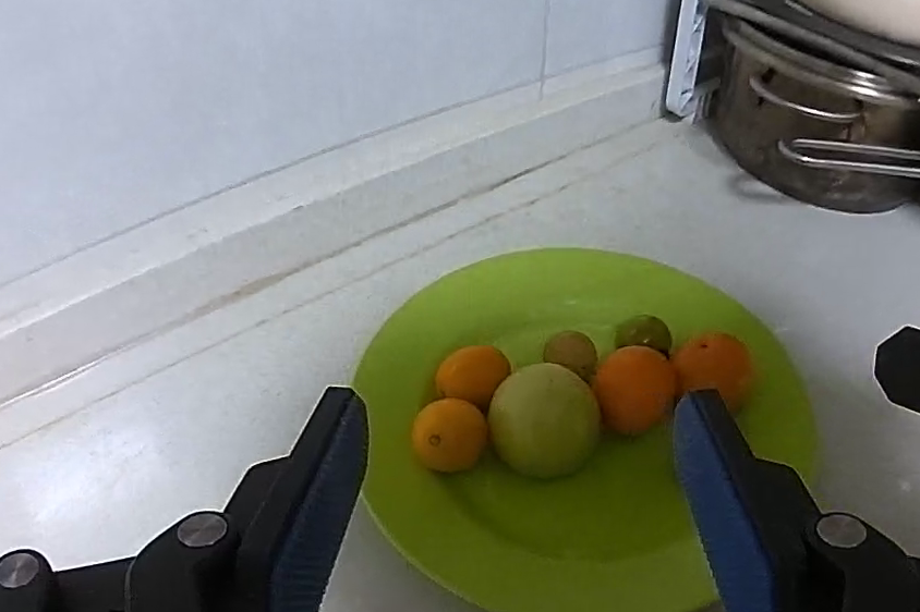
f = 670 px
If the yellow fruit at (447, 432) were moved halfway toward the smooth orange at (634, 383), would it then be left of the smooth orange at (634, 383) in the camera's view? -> yes
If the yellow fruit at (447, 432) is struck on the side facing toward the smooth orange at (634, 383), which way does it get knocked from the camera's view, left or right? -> left
